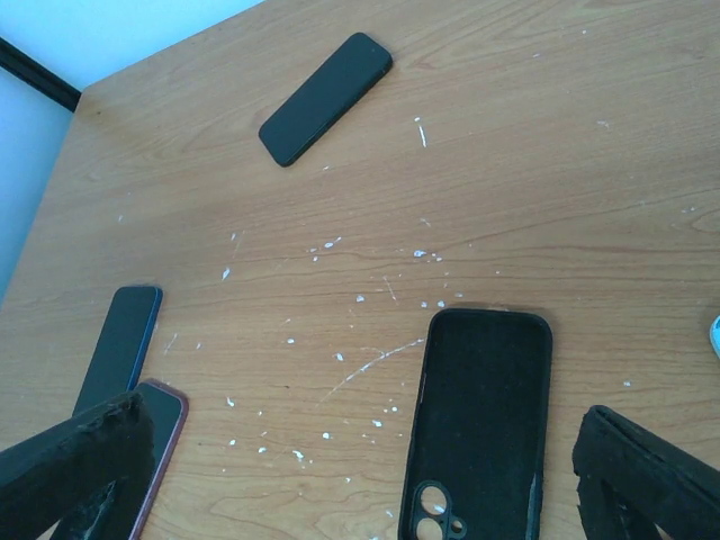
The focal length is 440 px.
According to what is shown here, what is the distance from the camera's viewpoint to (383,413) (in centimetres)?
29.6

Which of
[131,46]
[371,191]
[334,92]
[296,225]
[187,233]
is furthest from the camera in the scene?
[131,46]

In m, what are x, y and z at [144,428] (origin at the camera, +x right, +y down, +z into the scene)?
(-0.046, 0.034, 0.093)

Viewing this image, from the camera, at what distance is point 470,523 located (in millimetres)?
244

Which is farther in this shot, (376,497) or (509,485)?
(376,497)

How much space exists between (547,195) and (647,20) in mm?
147

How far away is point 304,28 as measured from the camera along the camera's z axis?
1.639 ft

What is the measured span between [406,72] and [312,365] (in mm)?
271

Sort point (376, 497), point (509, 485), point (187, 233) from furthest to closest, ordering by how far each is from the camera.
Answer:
point (187, 233)
point (376, 497)
point (509, 485)

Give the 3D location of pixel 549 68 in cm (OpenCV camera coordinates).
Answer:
(14.4, -15.1, 33.1)

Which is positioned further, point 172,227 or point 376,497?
point 172,227

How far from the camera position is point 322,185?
39.8cm

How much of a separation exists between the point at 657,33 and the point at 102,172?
636mm

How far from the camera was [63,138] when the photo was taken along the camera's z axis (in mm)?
780

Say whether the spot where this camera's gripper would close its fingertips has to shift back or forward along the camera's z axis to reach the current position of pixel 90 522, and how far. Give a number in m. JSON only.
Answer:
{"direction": "back", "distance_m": 0.017}

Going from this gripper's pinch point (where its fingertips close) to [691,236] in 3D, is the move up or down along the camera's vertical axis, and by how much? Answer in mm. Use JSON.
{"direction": "up", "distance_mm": 50}

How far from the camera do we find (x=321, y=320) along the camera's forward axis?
1.138 feet

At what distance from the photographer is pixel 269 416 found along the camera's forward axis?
1.106ft

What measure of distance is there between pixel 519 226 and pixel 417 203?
0.08 m

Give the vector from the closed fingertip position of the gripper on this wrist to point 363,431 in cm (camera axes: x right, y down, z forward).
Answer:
(0.1, 7.8, 20.2)

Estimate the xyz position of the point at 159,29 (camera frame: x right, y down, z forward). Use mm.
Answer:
(-302, -359, 656)

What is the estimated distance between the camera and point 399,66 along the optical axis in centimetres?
40.5

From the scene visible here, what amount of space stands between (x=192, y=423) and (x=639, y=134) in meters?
0.40

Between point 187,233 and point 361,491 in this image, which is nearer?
point 361,491

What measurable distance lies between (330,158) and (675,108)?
0.26 metres

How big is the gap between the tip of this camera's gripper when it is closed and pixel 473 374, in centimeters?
19.3

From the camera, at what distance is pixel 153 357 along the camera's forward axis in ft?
1.38
